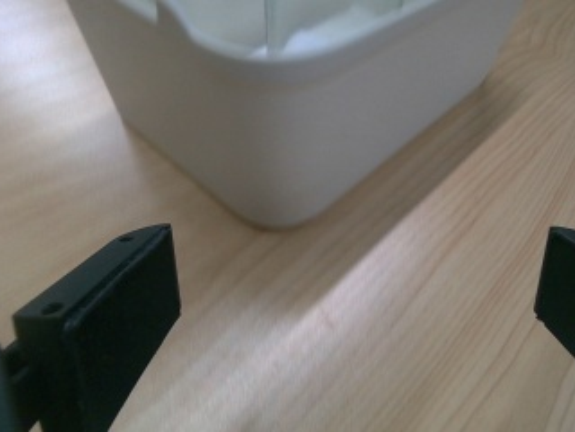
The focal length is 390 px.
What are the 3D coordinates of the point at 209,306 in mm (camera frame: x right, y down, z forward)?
(-34, 40, 176)

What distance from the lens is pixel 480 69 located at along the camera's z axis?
263 mm

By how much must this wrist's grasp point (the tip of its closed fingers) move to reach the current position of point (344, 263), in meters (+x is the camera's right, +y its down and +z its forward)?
(0.008, 0.016, 0.076)

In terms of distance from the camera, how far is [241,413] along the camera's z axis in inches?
5.81

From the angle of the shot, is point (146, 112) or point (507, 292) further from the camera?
point (146, 112)

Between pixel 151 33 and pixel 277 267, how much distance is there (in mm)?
111

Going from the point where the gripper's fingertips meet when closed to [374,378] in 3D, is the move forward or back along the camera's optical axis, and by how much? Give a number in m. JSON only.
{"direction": "forward", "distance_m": 0.041}

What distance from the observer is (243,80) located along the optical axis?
12.8cm

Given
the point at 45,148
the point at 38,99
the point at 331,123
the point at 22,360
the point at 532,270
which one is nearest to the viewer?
the point at 22,360

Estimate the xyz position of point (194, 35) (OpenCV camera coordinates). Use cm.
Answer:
(-2.9, -5.8, 12.7)

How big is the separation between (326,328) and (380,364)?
27 mm

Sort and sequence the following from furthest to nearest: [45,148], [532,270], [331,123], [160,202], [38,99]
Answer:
[38,99]
[45,148]
[160,202]
[532,270]
[331,123]

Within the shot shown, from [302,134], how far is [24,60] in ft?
0.885

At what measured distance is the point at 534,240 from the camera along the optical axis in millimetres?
194

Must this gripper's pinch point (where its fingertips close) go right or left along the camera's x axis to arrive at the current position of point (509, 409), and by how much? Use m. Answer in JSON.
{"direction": "right", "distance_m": 0.066}

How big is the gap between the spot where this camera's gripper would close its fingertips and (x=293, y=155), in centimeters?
6.0

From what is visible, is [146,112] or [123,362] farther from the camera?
[146,112]

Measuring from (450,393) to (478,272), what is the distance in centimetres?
6.2

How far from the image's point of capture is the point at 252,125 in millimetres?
146

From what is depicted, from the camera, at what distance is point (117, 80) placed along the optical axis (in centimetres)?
21.9

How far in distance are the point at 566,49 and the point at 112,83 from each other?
0.374 metres

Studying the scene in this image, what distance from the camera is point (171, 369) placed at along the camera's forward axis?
15.9 cm

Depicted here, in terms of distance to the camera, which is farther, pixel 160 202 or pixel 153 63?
pixel 160 202

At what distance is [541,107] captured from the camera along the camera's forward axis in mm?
271

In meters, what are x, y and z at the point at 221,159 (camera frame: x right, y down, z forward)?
(-0.029, -0.025, 0.178)

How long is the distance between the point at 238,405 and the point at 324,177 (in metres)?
0.103

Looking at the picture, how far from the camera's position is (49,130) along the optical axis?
0.255 meters
